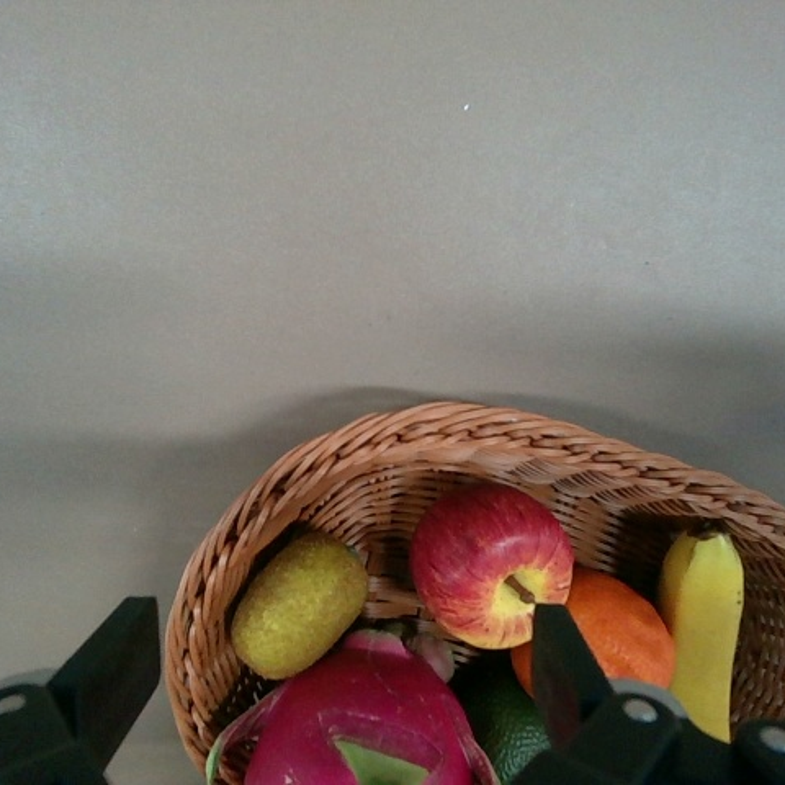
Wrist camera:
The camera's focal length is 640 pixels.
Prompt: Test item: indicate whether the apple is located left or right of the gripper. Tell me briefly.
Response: Easy: right.

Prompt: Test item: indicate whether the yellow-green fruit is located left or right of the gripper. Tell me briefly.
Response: Easy: left.

